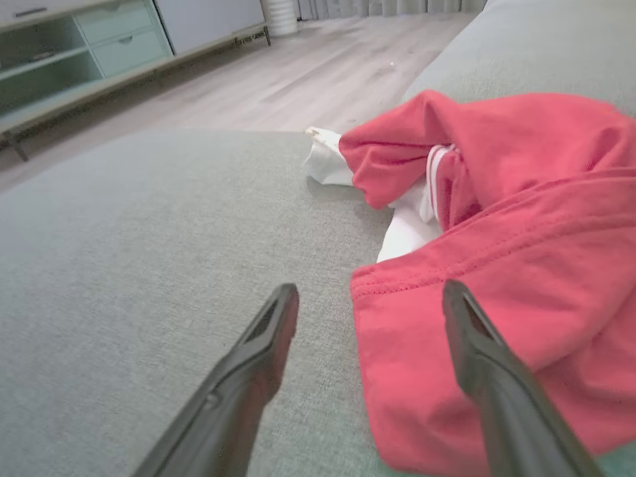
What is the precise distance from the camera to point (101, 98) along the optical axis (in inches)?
94.46

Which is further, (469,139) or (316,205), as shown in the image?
(316,205)

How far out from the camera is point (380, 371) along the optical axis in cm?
12.8

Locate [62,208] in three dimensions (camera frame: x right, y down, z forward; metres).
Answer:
(-0.232, -0.026, 0.356)

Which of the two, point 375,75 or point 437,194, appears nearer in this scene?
point 437,194

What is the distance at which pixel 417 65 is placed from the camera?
191.5 centimetres

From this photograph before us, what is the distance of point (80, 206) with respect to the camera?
1.148 feet

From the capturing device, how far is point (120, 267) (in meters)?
0.26

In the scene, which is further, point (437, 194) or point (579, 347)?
point (437, 194)

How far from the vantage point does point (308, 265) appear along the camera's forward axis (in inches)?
8.41

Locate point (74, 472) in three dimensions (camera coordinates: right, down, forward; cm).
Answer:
(-10.3, 9.9, 15.4)

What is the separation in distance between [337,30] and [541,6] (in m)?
2.54

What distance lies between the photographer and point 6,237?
1.092 ft

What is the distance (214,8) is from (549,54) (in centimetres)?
244.5

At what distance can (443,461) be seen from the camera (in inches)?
4.00

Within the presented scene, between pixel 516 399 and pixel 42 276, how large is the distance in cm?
31.0

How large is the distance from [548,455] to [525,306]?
7.0 cm

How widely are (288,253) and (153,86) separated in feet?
8.53

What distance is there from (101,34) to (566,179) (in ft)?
7.65

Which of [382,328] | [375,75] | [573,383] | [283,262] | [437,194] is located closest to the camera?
[573,383]

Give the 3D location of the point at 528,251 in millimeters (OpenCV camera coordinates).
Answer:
(71, 4, 113)

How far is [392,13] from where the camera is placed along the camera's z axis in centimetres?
333.1

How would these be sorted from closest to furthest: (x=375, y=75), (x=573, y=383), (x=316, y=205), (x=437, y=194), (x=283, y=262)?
1. (x=573, y=383)
2. (x=437, y=194)
3. (x=283, y=262)
4. (x=316, y=205)
5. (x=375, y=75)
